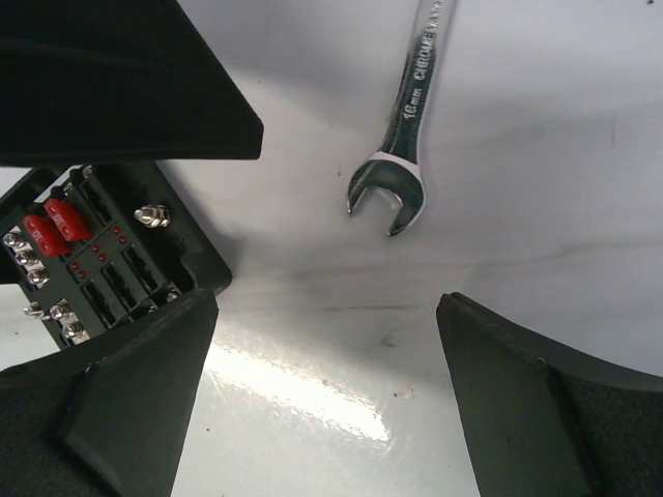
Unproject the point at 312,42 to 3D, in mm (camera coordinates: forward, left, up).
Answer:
(177, 10, 91)

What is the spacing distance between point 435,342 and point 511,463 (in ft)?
0.263

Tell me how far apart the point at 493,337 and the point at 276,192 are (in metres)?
0.115

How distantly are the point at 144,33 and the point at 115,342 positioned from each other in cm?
7.4

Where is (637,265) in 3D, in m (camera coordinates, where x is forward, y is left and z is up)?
(0.157, -0.118, -0.006)

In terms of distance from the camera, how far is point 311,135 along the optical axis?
0.586ft

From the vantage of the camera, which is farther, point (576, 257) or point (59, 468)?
point (576, 257)

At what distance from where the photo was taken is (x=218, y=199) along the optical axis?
18.7 centimetres

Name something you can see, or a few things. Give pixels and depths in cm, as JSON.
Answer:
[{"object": "silver open-ended wrench", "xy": [411, 104], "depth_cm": 16.7}]

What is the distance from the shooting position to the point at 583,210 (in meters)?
0.160

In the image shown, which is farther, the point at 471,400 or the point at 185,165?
the point at 185,165

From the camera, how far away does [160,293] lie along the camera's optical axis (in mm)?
169

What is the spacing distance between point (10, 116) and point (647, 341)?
0.212 meters

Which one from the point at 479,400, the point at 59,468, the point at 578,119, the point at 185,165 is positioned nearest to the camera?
the point at 59,468

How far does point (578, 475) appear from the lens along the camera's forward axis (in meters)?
0.069

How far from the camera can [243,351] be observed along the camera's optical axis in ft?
0.613

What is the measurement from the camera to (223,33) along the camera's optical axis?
18.5cm

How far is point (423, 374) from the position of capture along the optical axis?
172 millimetres
